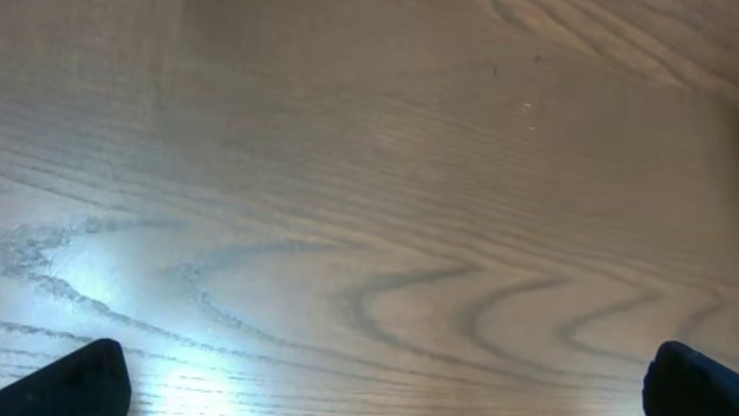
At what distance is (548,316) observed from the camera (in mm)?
449

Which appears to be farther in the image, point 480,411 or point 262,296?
point 480,411

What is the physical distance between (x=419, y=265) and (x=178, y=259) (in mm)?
167

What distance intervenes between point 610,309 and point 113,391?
1.492ft

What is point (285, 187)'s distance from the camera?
360 millimetres

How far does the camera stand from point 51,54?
11.92 inches

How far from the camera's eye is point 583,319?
462mm

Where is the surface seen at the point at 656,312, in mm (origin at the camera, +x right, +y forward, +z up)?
(259, 488, -94)

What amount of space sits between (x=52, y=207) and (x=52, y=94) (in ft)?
0.211

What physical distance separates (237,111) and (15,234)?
0.469 ft

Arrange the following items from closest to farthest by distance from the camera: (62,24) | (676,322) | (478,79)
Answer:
1. (62,24)
2. (478,79)
3. (676,322)

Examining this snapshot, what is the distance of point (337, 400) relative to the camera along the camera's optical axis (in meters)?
0.400

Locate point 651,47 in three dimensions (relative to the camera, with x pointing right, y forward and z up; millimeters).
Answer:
(233, 436, 133)

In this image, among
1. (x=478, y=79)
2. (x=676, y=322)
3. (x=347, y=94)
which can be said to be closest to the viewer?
(x=347, y=94)

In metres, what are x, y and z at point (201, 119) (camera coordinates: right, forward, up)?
(-0.103, 0.335, 0.054)

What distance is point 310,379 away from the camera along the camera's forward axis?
0.391 metres

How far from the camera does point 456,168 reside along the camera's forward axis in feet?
1.305

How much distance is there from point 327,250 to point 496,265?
0.448 feet

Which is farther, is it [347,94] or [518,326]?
[518,326]

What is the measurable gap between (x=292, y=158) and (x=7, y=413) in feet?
0.961

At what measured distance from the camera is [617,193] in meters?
0.451

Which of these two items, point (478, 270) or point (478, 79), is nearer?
point (478, 79)

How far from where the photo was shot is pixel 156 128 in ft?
1.076
